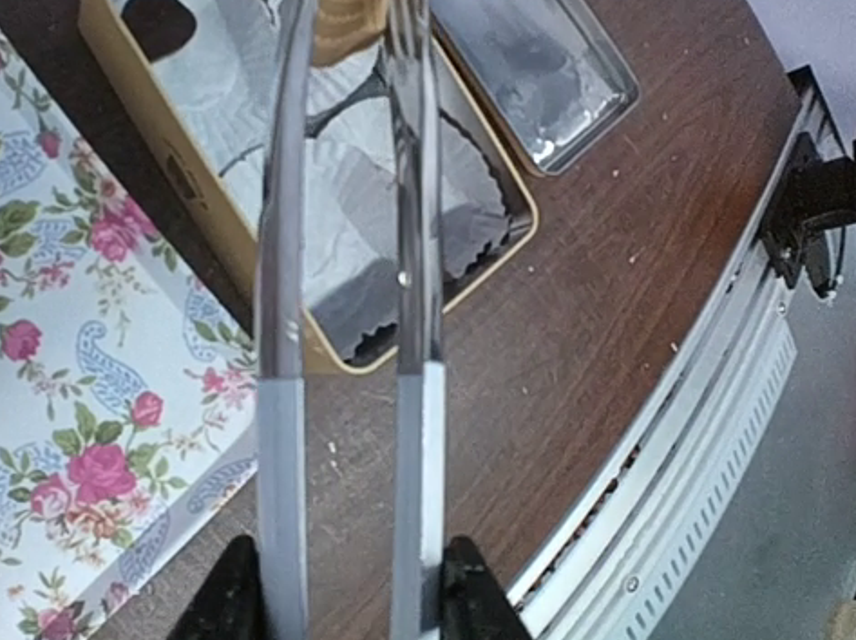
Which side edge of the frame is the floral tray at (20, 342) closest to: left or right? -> Left.
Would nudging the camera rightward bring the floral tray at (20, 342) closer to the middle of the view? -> No.
